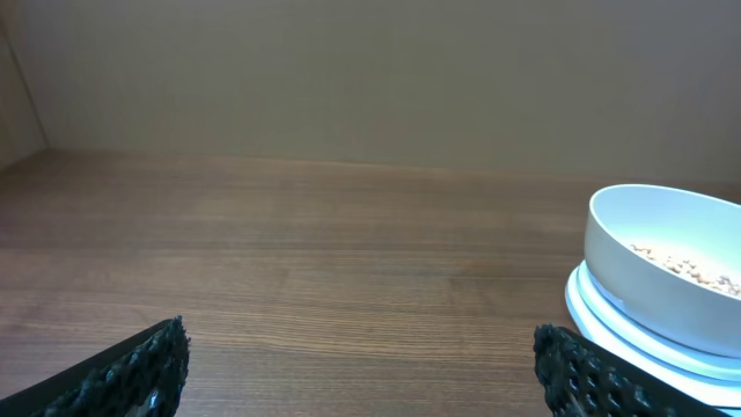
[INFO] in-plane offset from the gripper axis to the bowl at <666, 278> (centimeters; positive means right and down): 19.2, 7.4
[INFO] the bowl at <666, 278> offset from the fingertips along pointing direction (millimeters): 127
